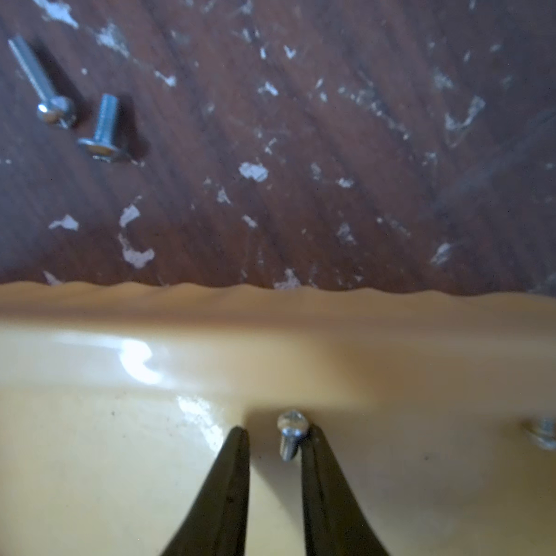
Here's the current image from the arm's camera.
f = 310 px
In this camera frame, is the short screw seen at 98,145 above or below where the gripper is pointing, i.e. should it move up or down?
[a] up
[b] down
[a] up
To center the gripper on the short screw seen at 98,145, go left or right?
[a] right
[b] left
[b] left
Would a 50 millimetres advance of the TCP along its approach vector fall short of the short screw seen at 98,145?
[a] No
[b] Yes
[a] No
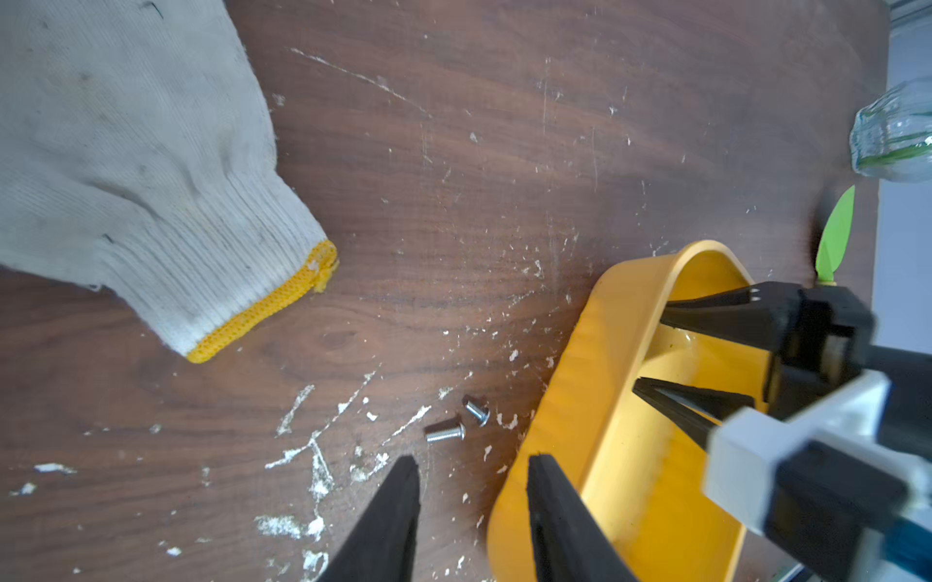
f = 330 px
Would a 100 millimetres advance of the TCP along its approach vector fall short of the short screw seen at 457,431?
[a] Yes
[b] No
[b] No
